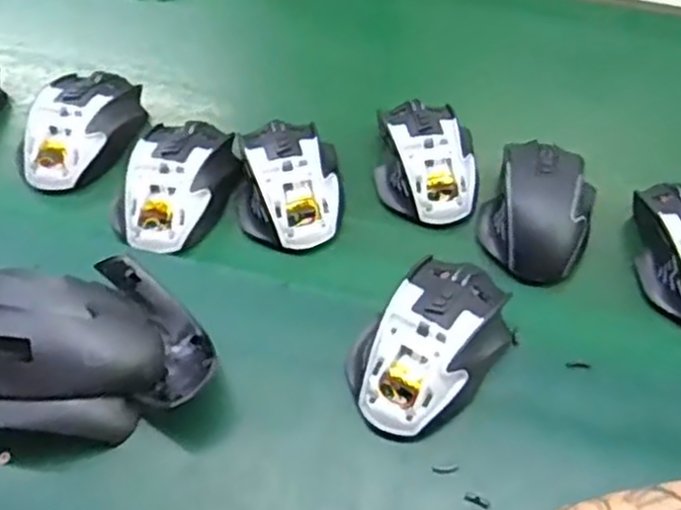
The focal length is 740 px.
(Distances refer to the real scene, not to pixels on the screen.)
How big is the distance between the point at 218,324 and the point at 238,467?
91 mm

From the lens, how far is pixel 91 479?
42.1 centimetres

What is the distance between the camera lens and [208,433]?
437mm

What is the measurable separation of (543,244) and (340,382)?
6.56 inches

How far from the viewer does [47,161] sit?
0.55m

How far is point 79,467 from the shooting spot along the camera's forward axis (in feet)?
1.40

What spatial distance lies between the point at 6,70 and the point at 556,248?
0.48m

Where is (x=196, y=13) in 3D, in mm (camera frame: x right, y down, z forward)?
(-132, -222, 676)

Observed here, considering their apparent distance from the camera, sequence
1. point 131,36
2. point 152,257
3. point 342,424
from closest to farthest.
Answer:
point 342,424 → point 152,257 → point 131,36

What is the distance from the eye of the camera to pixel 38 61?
64.4cm

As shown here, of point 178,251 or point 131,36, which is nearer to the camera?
point 178,251

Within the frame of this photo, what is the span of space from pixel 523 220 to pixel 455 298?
95 millimetres

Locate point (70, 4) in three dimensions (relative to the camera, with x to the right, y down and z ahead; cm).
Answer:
(-25.2, -23.5, 69.8)

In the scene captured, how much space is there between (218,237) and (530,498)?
260 mm

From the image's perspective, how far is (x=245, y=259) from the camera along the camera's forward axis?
1.666 ft

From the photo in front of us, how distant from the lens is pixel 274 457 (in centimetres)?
42.7

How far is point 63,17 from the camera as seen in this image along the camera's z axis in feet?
2.24

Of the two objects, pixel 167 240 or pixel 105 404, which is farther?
pixel 167 240

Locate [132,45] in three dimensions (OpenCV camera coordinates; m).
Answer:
(-0.179, -0.181, 0.644)

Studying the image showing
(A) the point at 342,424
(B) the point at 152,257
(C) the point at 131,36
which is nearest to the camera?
(A) the point at 342,424

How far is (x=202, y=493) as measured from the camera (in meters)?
0.42

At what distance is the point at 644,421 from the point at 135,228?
0.35 m
